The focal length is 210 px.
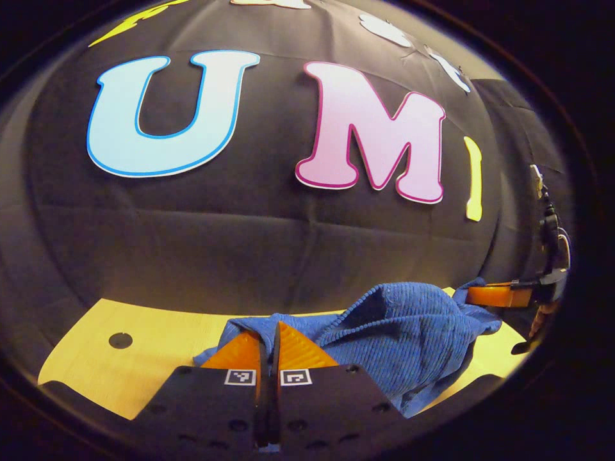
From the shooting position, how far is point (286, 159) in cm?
32.6

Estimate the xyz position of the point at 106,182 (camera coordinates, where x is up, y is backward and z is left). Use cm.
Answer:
(10.7, -22.3, 35.3)

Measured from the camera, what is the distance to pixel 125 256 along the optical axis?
283 mm

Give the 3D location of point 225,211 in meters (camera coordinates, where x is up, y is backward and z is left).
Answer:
(0.037, -0.323, 0.137)

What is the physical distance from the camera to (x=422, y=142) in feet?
1.288

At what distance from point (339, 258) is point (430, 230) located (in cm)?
27.9

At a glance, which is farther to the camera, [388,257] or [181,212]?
[388,257]

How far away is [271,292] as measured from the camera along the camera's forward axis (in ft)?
1.344

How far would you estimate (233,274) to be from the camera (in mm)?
367

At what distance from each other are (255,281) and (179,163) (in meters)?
0.289

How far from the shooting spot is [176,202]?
29.0 centimetres

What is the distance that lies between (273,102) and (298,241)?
0.291 m

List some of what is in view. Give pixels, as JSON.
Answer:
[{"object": "shirt", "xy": [403, 333]}]

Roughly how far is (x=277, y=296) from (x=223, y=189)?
27.3 cm

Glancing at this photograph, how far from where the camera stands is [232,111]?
268mm

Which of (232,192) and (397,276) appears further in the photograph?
(397,276)

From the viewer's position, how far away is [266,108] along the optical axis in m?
0.287

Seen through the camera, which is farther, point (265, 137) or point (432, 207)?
point (432, 207)
